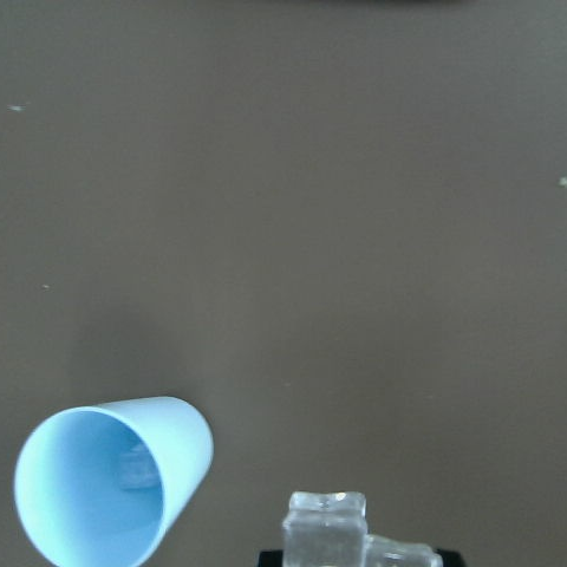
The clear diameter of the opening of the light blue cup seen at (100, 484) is 3 inches.
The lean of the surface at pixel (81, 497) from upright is 6°.
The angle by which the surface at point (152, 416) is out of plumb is 8°.
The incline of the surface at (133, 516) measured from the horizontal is 83°.
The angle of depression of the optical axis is 76°.
